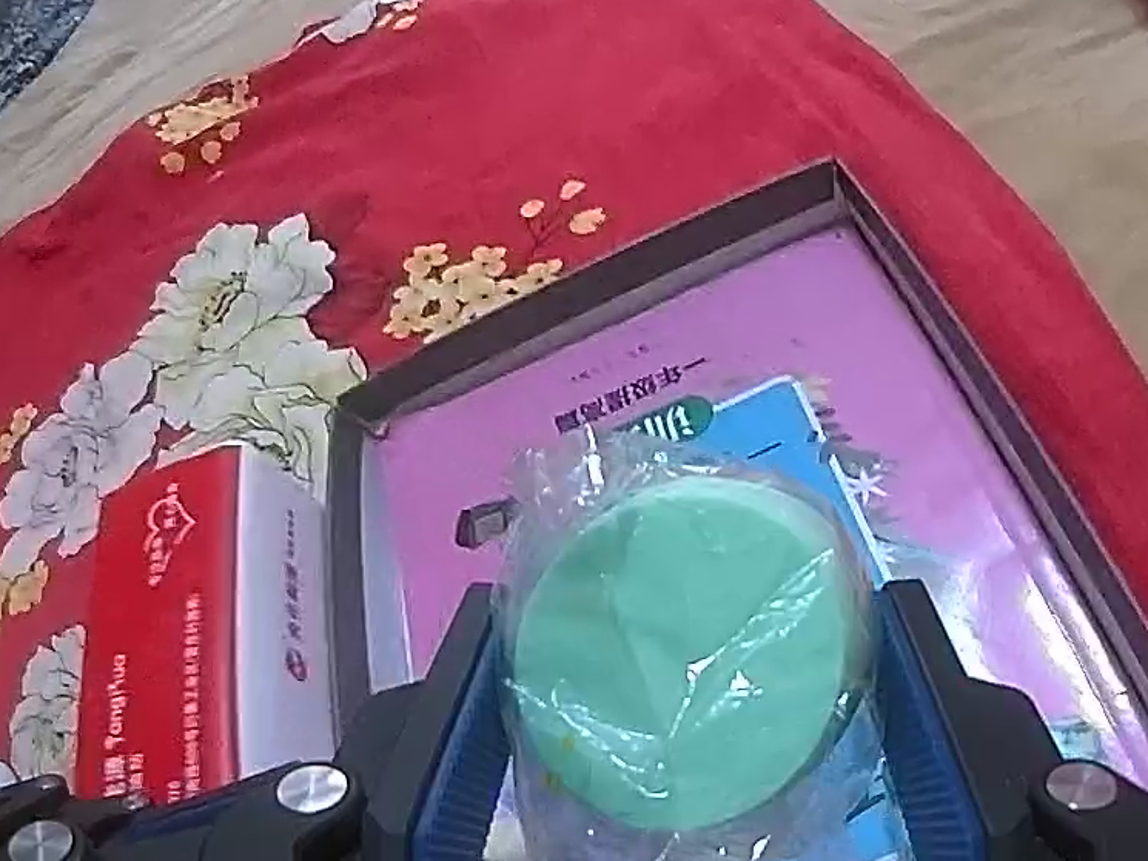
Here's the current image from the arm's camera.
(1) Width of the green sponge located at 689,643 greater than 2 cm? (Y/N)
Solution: Y
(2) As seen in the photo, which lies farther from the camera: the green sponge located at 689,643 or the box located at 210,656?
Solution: the box
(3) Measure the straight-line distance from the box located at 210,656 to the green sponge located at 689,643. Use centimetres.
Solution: 20.8 cm
